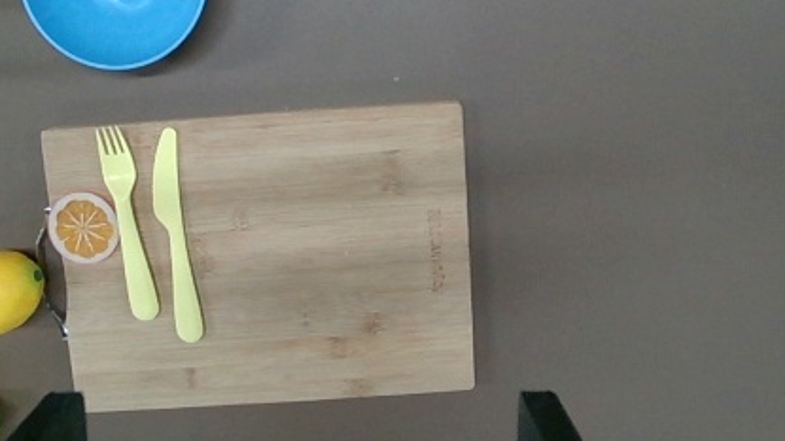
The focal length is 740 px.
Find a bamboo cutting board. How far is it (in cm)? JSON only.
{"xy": [309, 258], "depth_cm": 58.6}
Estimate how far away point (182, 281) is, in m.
0.584
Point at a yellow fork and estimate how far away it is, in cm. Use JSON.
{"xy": [131, 222], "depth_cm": 57.5}
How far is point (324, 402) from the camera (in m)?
0.615
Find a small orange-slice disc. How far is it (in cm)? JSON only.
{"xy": [84, 226], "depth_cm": 57.8}
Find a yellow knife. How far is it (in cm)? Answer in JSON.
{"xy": [176, 233], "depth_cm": 57.9}
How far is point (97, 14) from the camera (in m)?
0.556
